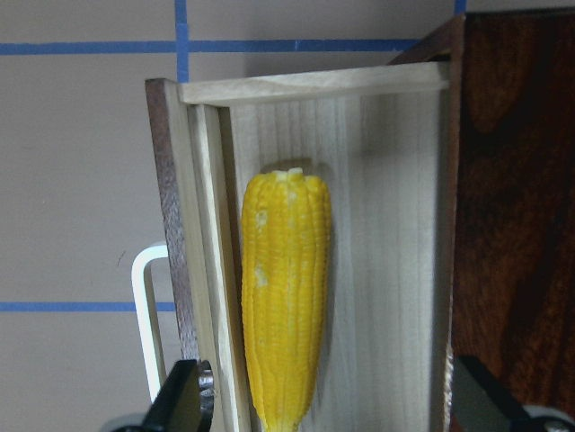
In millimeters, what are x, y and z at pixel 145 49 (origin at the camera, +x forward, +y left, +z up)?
(368, 128, 149)

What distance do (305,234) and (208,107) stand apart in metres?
0.088

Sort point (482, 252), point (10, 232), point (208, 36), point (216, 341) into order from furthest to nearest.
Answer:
point (10, 232) > point (208, 36) > point (216, 341) > point (482, 252)

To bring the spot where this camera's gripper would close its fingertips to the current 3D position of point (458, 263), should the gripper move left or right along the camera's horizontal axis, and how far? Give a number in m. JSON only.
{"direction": "right", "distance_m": 0.064}

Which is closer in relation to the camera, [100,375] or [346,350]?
[346,350]

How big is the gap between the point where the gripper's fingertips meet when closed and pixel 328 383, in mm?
137

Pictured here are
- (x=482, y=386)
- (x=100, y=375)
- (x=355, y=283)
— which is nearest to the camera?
(x=482, y=386)

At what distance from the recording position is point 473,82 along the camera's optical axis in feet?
0.574

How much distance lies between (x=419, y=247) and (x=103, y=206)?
0.952ft

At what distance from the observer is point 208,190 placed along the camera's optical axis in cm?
23.1

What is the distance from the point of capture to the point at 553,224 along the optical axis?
0.185 meters

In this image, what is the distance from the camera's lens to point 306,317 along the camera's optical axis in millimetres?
240

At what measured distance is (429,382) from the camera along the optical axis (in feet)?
0.928

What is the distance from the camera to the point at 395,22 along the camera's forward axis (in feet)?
1.197

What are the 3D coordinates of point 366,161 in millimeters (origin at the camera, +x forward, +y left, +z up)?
(254, -46, 34)

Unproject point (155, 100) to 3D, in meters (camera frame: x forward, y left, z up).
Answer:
(0.191, 0.061, 0.054)

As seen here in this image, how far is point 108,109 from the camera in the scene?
37.8 centimetres

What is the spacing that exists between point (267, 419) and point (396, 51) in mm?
314

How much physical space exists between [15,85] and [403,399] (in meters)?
0.416

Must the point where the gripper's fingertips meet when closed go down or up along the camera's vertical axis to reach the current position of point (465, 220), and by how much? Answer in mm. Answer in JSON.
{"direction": "up", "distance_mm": 56}

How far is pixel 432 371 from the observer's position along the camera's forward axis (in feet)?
0.922

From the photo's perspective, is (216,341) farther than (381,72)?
Yes

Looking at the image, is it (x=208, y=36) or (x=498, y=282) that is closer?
(x=498, y=282)

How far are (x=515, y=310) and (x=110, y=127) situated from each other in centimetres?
35.0

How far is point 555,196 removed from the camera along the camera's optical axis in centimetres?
18.3

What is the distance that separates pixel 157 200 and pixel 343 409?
0.243 metres

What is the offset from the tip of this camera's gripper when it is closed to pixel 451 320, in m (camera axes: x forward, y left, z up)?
(0.035, -0.063, 0.009)
